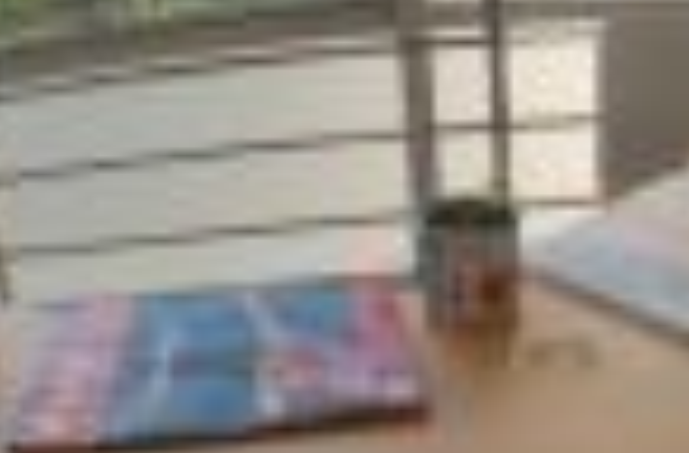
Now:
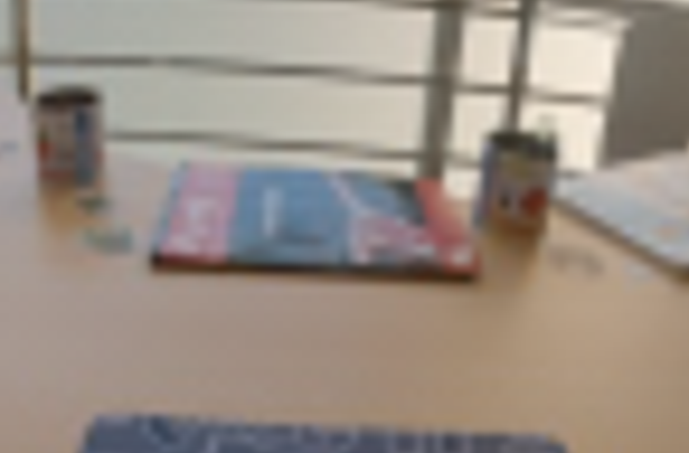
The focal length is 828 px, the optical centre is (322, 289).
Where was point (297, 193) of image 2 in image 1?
[200, 327]
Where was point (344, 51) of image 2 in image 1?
[309, 116]
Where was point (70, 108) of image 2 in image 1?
out of view
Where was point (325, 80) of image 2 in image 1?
[295, 150]
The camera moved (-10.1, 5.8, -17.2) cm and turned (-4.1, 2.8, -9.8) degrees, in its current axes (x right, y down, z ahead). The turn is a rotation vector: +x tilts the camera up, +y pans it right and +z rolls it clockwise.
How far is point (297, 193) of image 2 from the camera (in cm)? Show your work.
Same point in image 1: (200, 327)
Lens distortion: small
Corrected for the turn = (200, 327) rotated by (4.1, -2.8, 9.8) degrees = (159, 243)
Disparity in x = 159 - 297 = -138 px
Pixels from centre = 159 - 322 = -163 px
Depth = (focal length * move right - pixels from centre * move ahead) / disparity = (828 * (-10.1) - (-163) * (-17.2)) / (-138) = (-8362.8 - 2803.6) / (-138) = -11166.4 / (-138) = 80.9 cm
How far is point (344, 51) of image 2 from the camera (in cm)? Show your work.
Same point in image 1: (309, 116)
Lens distortion: too large to triangulate
Depth ~ 213.5 cm
